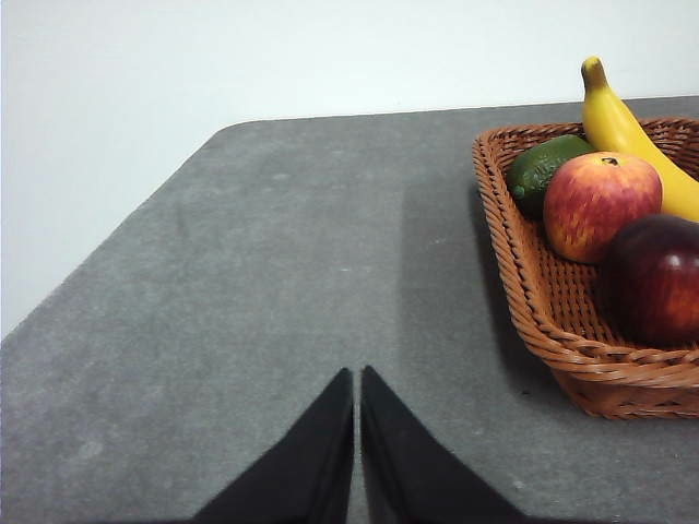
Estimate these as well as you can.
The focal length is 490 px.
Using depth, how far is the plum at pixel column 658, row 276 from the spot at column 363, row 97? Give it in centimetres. 54.0 centimetres
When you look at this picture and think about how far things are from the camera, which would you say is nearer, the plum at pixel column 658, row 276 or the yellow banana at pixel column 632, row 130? The plum
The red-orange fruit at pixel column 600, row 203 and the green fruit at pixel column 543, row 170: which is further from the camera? The green fruit
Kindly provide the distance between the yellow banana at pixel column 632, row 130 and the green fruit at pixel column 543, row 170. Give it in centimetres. 7.5 centimetres
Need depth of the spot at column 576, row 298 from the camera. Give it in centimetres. 30.9 centimetres
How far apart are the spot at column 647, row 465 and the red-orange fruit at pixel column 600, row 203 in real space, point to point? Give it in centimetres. 15.2 centimetres
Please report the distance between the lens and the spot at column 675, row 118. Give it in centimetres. 40.9 centimetres
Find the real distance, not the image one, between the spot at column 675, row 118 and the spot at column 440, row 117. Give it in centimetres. 32.4 centimetres
